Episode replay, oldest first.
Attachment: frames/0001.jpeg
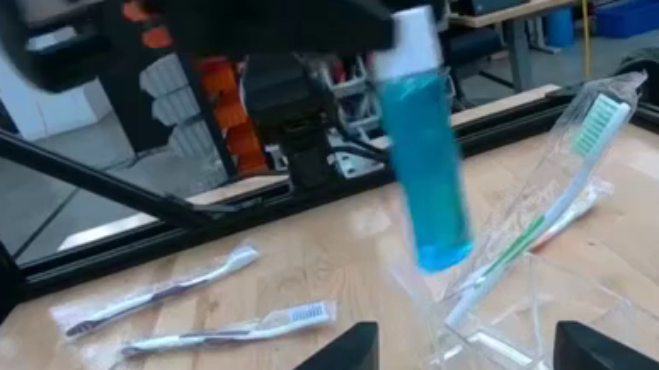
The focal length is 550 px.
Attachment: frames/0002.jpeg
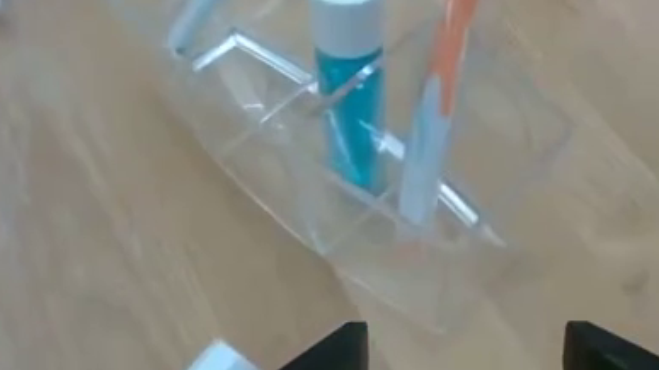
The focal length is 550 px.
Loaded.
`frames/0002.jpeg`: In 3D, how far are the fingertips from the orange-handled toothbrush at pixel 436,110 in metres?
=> 0.09 m
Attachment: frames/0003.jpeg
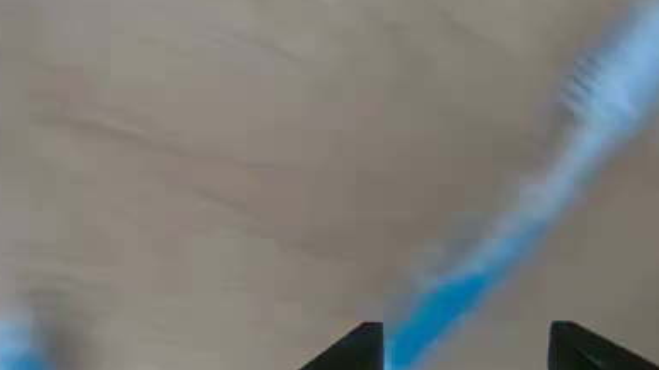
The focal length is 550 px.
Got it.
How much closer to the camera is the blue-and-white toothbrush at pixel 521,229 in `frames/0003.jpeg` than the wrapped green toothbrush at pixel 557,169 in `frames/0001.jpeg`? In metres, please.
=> 0.12 m
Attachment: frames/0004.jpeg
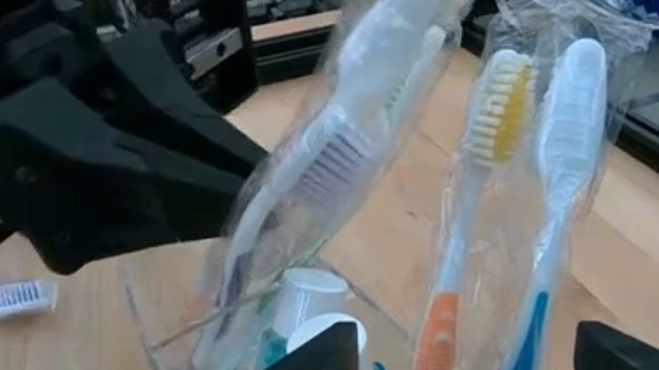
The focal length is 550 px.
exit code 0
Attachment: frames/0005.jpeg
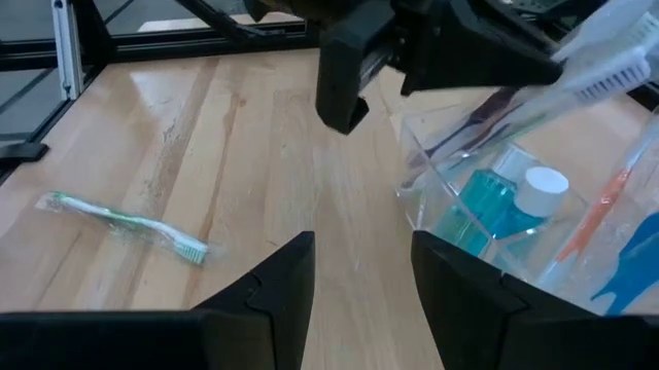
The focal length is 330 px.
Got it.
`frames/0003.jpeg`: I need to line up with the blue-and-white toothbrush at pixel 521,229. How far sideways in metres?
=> 0.02 m right
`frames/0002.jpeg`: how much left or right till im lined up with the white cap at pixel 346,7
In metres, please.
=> 0.03 m left
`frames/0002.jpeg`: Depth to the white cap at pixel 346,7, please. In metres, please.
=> 0.15 m
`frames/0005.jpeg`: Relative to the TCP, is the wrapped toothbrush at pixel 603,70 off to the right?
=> yes
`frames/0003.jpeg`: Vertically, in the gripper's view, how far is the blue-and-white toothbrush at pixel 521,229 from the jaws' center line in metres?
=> 0.01 m up
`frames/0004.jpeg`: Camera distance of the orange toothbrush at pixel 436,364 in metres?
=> 0.15 m
